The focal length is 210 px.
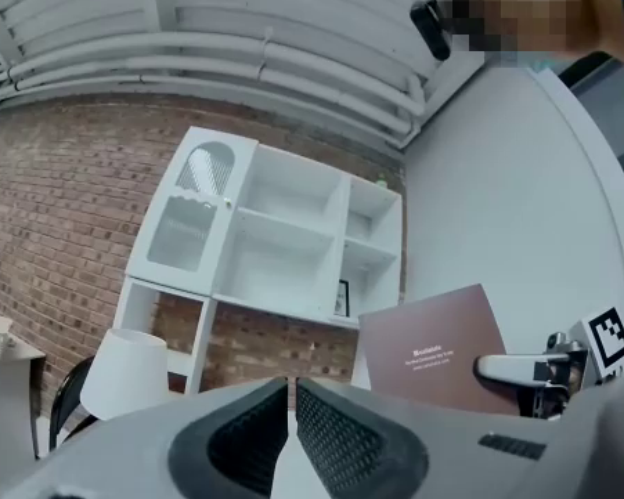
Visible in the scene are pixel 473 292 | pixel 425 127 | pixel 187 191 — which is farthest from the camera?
pixel 425 127

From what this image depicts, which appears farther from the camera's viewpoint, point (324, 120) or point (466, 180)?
point (324, 120)

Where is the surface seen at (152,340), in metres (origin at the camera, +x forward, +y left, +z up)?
(0.402, 0.397, -0.222)

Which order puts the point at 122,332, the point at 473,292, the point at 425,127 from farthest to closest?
the point at 425,127
the point at 122,332
the point at 473,292

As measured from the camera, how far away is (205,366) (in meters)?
0.76

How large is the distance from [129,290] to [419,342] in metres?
0.75

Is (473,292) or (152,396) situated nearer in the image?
(473,292)

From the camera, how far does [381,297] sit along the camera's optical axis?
2.899 ft

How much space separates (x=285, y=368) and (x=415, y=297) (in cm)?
80.7

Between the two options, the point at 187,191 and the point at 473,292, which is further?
the point at 187,191

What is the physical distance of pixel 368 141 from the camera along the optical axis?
1.51m

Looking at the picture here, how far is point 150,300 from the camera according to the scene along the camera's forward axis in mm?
661

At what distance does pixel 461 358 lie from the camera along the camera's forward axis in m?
0.19

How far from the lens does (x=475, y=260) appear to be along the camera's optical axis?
0.85 m

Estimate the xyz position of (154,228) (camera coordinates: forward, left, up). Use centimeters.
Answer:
(57.5, 51.1, 8.2)

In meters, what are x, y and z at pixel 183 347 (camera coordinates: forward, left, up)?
(0.734, 0.552, -0.417)

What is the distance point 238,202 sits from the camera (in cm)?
72.9

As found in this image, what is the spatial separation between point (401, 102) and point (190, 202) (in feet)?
4.08

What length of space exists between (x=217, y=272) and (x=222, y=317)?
0.31 meters

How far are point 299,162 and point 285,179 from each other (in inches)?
5.43

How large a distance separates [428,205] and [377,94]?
0.71m

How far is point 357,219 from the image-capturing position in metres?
1.16

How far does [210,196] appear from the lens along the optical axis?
0.67 metres
